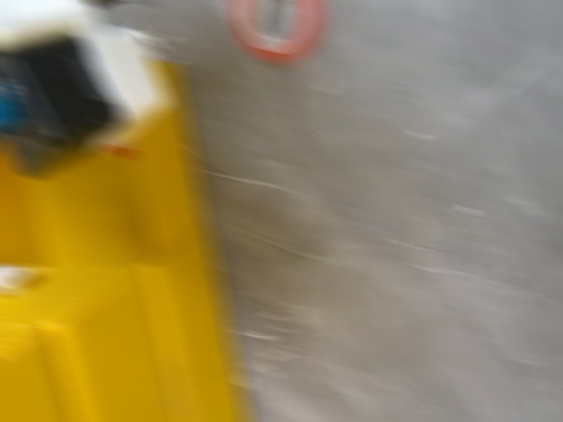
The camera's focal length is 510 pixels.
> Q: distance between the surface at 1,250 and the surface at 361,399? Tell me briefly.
It comes to 31.6 centimetres.
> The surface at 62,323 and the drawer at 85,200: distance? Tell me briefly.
Approximately 18.9 centimetres.
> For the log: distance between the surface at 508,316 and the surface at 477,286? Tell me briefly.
My estimate is 2.4 centimetres.
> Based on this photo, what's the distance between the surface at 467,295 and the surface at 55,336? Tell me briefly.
approx 23.7 centimetres
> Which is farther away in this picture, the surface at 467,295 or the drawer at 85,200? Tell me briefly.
The drawer at 85,200 is more distant.
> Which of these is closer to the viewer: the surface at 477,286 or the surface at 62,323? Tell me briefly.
Looks like the surface at 62,323.
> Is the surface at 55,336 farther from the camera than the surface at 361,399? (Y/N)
N
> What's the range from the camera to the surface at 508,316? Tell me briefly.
The depth is 31.0 centimetres.
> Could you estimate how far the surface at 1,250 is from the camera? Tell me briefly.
Approximately 42.7 centimetres.
